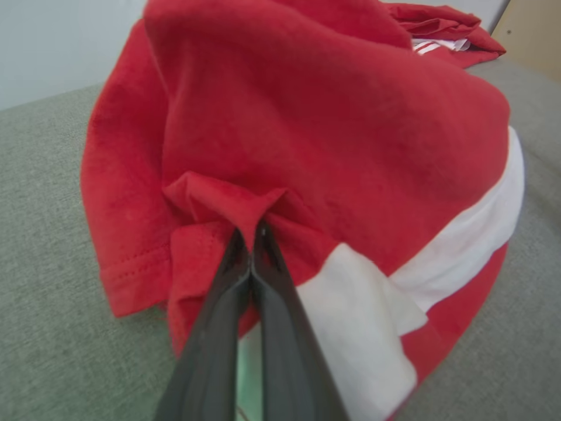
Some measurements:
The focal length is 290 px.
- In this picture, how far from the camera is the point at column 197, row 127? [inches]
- Maybe 3.6in.
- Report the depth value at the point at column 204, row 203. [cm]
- 9.4cm.
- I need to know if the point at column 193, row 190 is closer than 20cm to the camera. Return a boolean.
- true
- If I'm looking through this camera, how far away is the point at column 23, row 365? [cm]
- I'd say 9.5cm.
